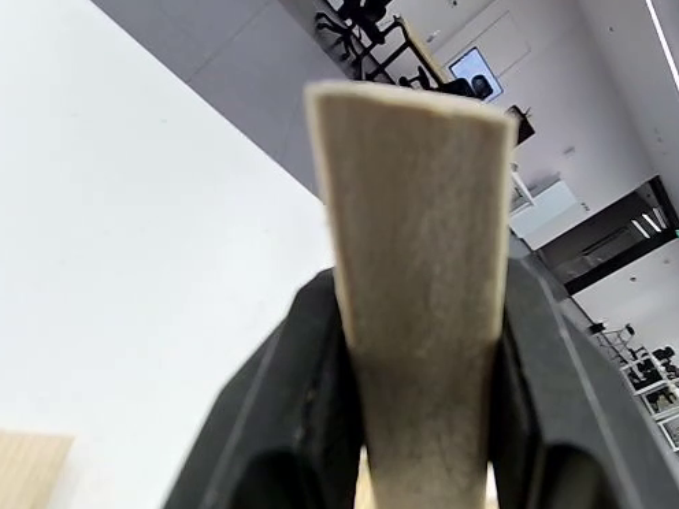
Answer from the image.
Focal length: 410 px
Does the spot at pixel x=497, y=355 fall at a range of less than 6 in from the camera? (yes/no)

yes

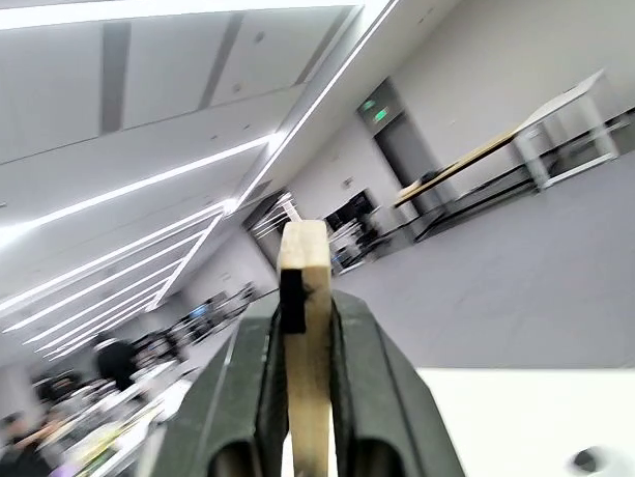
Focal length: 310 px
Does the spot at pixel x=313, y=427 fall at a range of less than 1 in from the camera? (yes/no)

no

